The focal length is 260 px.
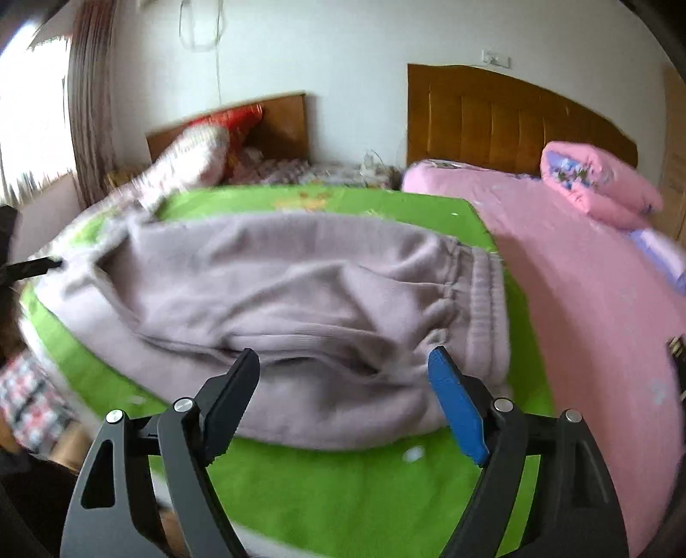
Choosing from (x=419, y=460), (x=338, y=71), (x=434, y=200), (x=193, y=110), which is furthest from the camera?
(x=193, y=110)

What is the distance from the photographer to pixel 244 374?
8.8cm

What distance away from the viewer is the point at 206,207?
509mm

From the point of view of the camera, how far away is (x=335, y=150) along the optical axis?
1533mm

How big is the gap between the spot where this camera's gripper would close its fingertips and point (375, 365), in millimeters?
51

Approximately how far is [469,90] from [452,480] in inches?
63.96

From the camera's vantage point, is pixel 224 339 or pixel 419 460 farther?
pixel 224 339

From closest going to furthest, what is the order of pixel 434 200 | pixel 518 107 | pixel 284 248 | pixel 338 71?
1. pixel 284 248
2. pixel 434 200
3. pixel 518 107
4. pixel 338 71

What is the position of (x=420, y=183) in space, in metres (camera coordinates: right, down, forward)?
(0.294, -0.375, 0.914)

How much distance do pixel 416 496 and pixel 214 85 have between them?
215.9cm

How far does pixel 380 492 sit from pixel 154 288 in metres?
0.32

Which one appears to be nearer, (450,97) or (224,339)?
(224,339)

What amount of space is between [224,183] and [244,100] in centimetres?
72.4

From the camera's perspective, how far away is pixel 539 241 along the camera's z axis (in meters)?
0.53

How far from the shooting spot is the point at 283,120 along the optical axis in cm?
142.8

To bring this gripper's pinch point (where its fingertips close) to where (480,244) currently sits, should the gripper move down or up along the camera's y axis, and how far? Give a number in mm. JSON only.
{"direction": "up", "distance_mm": 97}

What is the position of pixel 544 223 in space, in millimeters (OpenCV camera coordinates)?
(619, -185, 620)

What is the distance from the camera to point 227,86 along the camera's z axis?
1.31m

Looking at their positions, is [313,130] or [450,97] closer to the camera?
[450,97]

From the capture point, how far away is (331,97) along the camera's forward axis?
1.32m

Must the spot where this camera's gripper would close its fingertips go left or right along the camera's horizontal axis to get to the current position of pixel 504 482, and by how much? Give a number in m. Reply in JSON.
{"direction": "right", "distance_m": 0.035}

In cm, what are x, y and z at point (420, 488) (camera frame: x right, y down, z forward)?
(5.2, 13.5, 13.0)

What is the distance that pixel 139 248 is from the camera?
30.8 centimetres

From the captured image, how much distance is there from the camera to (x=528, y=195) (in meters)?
0.82

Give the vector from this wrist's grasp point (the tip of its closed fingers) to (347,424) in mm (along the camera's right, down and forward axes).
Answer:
(2, 53, 23)

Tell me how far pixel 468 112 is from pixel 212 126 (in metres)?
1.44
